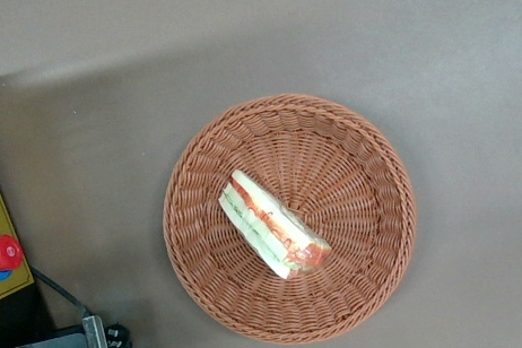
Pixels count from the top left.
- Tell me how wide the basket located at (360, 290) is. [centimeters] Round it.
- 29 centimetres
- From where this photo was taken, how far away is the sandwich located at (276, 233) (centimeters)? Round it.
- 45 centimetres
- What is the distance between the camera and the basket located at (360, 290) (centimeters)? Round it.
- 55 centimetres
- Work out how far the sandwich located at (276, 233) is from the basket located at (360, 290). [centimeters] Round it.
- 15 centimetres
